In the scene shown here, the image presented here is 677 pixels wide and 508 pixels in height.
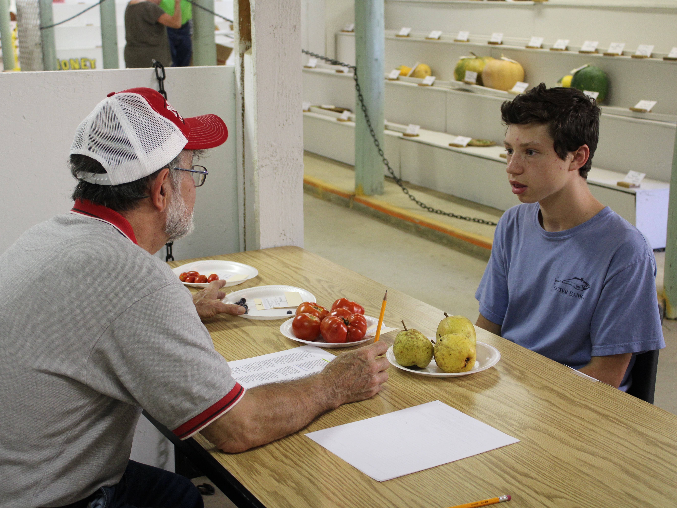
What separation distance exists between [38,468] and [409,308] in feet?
4.28

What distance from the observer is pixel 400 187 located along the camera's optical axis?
777 centimetres

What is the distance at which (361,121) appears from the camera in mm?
7207

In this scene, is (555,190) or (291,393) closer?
(291,393)

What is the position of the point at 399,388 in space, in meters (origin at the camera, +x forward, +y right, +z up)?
(1.85, 0.15, -0.34)

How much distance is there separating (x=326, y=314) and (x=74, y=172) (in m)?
0.90

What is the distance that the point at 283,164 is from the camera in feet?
10.2

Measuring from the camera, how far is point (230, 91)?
127 inches

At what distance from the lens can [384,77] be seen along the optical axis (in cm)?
770

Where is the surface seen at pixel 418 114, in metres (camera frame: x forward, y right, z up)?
(8.18, 0.90, 1.58)

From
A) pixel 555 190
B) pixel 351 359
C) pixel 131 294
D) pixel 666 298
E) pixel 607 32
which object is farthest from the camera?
pixel 607 32

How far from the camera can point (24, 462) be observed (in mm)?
1407

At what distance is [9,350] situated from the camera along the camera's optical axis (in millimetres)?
1394

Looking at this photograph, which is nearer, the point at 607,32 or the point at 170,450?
the point at 170,450

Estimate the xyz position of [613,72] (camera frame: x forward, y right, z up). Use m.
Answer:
(6.08, 2.31, 1.52)

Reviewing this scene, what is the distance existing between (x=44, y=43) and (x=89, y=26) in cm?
554

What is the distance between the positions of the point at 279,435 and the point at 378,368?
344 mm

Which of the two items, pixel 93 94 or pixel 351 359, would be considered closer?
pixel 351 359

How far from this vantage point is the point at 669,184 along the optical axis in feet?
16.2

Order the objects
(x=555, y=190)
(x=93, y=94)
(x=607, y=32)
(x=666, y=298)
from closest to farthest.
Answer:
(x=555, y=190) → (x=93, y=94) → (x=666, y=298) → (x=607, y=32)

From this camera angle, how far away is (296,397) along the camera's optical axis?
1.64 metres

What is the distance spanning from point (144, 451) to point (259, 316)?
1131 millimetres

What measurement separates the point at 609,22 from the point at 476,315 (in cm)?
321
